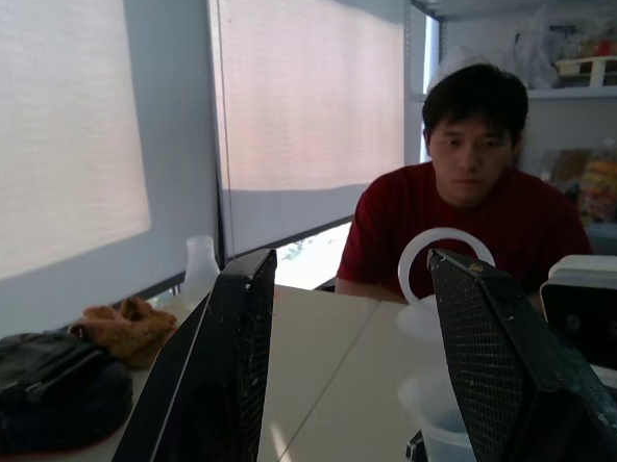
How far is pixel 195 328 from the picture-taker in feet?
0.227

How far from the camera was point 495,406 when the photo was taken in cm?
7.0

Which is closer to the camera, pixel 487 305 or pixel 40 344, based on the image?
pixel 487 305

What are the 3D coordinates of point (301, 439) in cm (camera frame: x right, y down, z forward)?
(-0.8, 24.2, 47.6)

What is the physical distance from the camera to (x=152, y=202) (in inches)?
40.27

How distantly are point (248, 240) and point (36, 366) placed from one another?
0.914 metres

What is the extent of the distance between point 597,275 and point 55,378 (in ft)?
1.711

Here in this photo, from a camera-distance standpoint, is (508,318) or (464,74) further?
(464,74)

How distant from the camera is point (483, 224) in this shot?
35.42 inches

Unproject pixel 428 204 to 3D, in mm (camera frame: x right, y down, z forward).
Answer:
(274, -61, 936)

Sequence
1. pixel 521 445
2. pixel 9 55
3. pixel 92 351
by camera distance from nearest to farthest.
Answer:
1. pixel 521 445
2. pixel 92 351
3. pixel 9 55

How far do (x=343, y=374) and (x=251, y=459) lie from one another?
0.548m

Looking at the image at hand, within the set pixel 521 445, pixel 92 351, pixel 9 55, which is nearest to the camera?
pixel 521 445

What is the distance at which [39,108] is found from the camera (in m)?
0.759

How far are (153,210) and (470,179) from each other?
744mm

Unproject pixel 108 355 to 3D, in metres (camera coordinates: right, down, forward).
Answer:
(-0.251, 0.157, 0.521)

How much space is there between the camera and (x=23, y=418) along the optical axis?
439mm

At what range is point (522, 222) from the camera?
2.906 feet

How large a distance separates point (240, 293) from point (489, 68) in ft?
2.931

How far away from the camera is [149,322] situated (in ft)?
2.127

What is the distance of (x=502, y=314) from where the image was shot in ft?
0.224

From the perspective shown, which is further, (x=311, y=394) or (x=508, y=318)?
(x=311, y=394)

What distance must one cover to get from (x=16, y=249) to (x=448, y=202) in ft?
2.855
